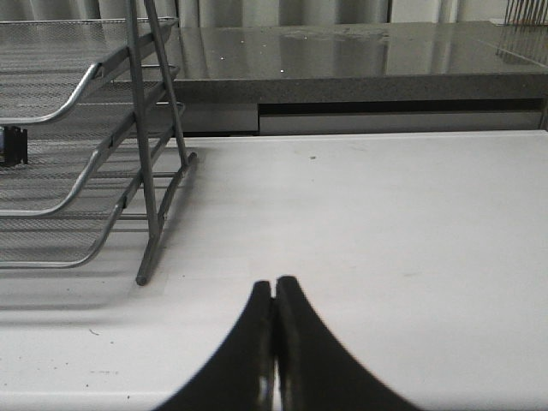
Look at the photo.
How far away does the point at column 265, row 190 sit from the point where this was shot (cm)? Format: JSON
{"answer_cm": 53.3}
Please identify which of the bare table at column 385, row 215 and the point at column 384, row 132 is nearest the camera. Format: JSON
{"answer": "bare table at column 385, row 215"}
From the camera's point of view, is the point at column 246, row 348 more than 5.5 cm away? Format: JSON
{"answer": true}
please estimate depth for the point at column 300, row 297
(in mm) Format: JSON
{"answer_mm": 100}
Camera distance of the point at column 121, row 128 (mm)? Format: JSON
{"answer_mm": 360}
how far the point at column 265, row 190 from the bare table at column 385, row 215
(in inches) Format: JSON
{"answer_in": 6.0}
